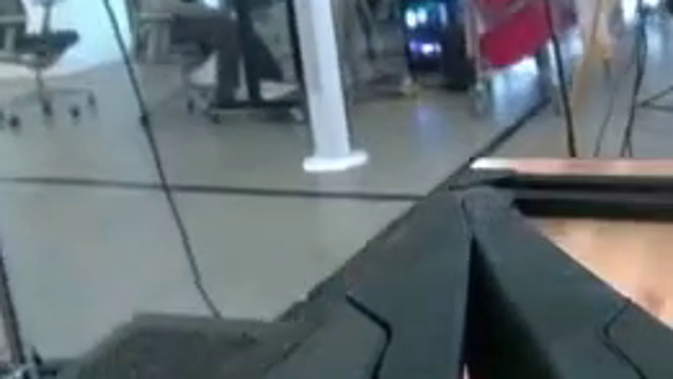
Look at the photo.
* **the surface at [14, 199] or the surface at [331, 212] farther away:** the surface at [14, 199]
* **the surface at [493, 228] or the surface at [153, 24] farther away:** the surface at [153, 24]
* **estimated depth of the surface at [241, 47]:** 4.56 m
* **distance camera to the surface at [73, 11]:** 4.99 m
